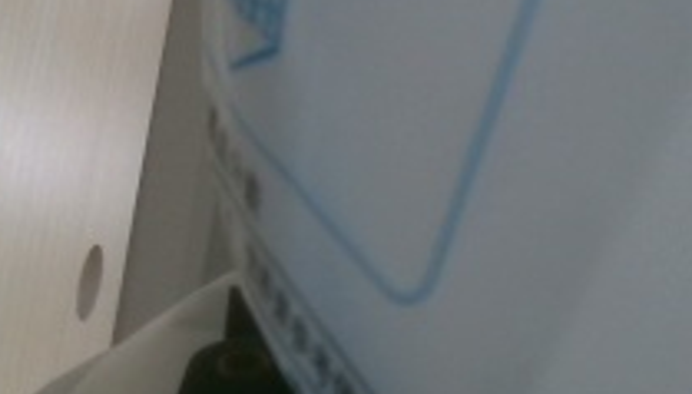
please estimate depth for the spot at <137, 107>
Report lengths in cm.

It's about 50.7 centimetres away.

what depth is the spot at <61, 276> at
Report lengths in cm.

Depth: 39.6 centimetres.

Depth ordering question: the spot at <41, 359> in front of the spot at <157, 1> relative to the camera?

yes

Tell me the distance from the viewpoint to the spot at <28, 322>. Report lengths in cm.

About 35.2 centimetres from the camera.

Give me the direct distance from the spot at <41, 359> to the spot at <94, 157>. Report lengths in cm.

Around 12.2 centimetres, point to point.

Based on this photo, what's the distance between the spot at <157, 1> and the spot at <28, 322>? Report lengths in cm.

26.2 centimetres or so.

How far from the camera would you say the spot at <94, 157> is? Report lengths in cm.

It's 42.2 centimetres away.

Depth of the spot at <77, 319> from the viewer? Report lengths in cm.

Roughly 44.1 centimetres from the viewpoint.

